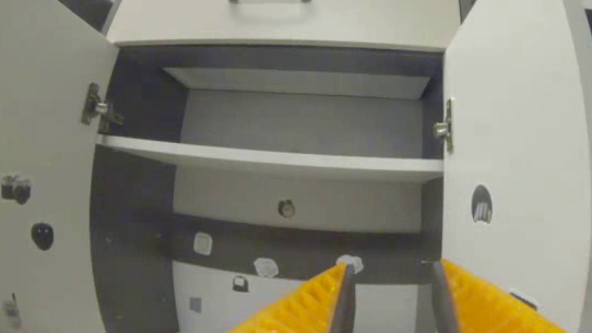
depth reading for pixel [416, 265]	62.9 centimeters
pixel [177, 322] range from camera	69.7 centimeters
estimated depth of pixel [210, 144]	70.8 centimeters
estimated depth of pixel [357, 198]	66.8 centimeters
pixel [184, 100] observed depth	71.9 centimeters
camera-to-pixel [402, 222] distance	64.6 centimeters
